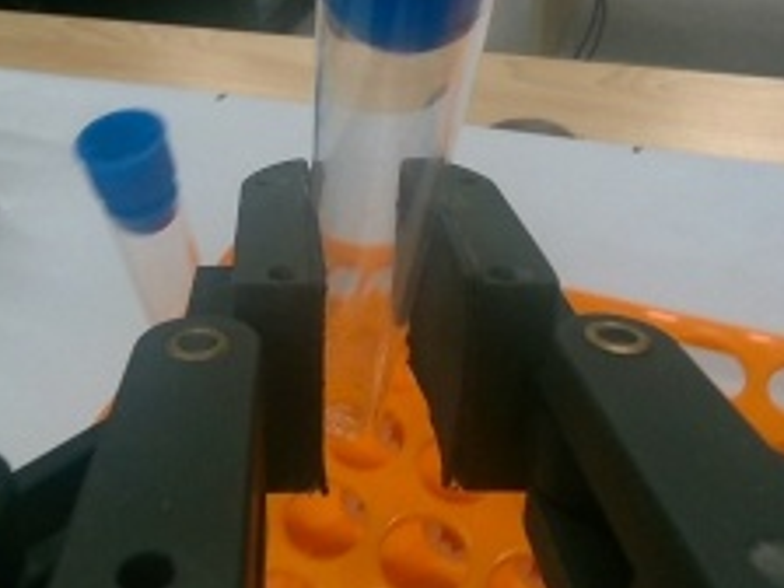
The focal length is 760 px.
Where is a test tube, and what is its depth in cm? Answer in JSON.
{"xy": [124, 155], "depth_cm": 13.4}
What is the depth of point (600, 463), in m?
0.063
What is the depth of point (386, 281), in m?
0.088
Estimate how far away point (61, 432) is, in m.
0.250
